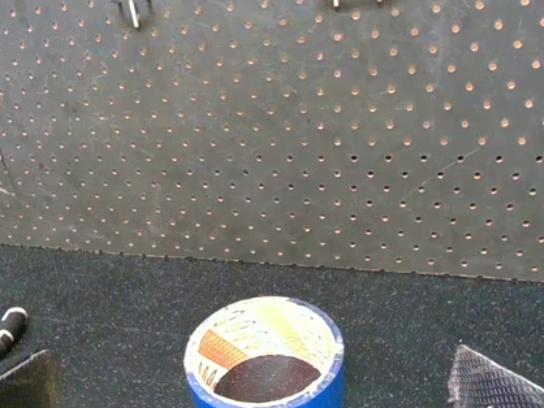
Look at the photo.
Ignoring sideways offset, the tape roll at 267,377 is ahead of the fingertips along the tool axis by 0.12 metres.
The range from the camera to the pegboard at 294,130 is 0.35 metres.
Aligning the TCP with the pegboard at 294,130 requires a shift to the right.
